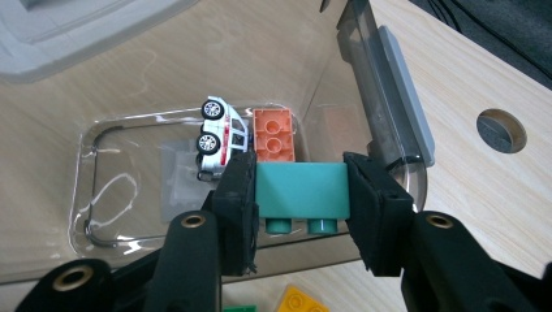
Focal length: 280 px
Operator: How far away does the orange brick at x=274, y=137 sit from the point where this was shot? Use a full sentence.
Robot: From where the picture was taken, the orange brick at x=274, y=137 is about 232 millimeters away.
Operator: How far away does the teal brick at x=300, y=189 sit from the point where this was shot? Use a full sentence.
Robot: From where the picture was taken, the teal brick at x=300, y=189 is about 92 millimeters away.
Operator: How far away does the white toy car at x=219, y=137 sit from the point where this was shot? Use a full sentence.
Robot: From where the picture was taken, the white toy car at x=219, y=137 is about 207 millimeters away.
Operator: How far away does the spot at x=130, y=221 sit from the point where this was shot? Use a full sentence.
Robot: From where the picture was taken, the spot at x=130, y=221 is about 226 millimeters away.
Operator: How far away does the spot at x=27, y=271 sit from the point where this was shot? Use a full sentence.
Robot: From where the picture was taken, the spot at x=27, y=271 is about 210 millimeters away.
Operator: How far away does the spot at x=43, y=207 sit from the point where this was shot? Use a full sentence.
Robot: From where the picture was taken, the spot at x=43, y=207 is about 227 millimeters away.
